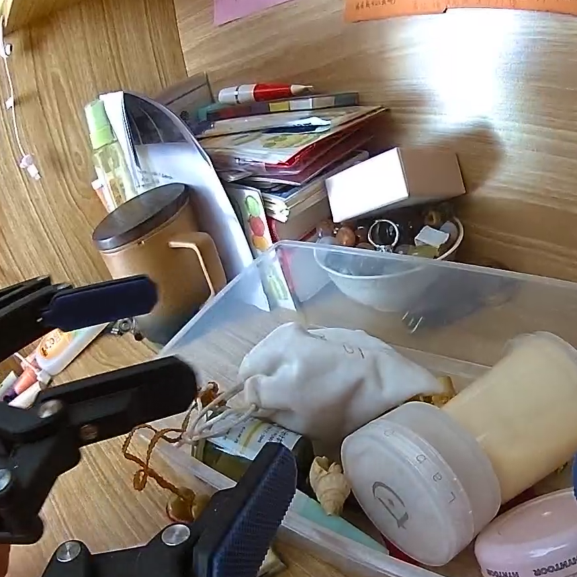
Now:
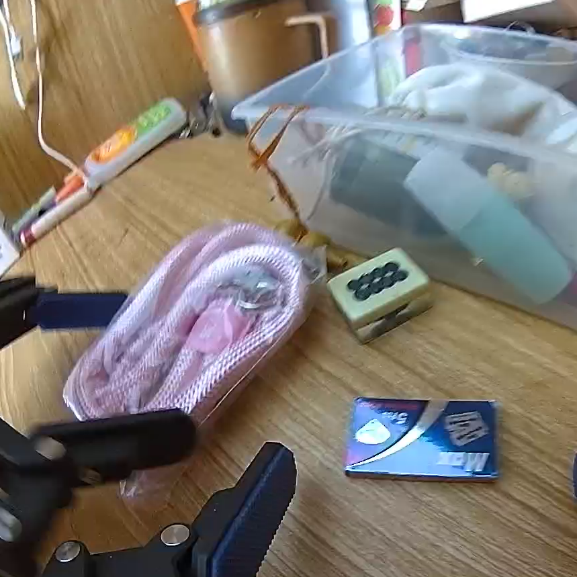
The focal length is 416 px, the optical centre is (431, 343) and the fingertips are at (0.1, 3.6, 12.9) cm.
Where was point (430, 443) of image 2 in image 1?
out of view
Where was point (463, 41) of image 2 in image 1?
[325, 258]
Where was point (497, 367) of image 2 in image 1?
out of view
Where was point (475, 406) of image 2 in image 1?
out of view
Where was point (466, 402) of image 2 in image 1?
out of view
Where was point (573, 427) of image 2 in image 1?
out of view
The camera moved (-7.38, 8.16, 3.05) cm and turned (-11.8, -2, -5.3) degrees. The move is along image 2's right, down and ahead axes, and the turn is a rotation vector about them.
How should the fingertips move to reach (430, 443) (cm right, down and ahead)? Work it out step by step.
Same point in image 1: out of view, so can't triangulate
Estimated depth ≈ 12.7 cm
Right of the camera = (x − centre x) × depth / focal length = (430 − 431) × 12.7 / 416 = 0.0 cm
Down from the camera = (y − centre y) × depth / focal length = (443 − 343) × 12.7 / 416 = 3.1 cm
Offset = (right, down, depth) − fingertips = (0.0, 3.1, 12.7) − (0.1, 3.6, 12.9) = (-0.1, -0.5, -0.2) cm
Would closing now pinch that exact spot? yes
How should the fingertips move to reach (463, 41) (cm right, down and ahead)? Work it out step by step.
Same point in image 1: (325, 258)
Lens distortion: too large to triangulate
Estimated depth ≈ 21.9 cm
Right of the camera ≈ 2.1 cm
Down from the camera ≈ -19.7 cm
Offset = (right, down, depth) − fingertips = (2.1, -19.7, 21.9) − (0.1, 3.6, 12.9) = (2.0, -23.3, 9.0) cm
Would closing now pinch that exact spot? no
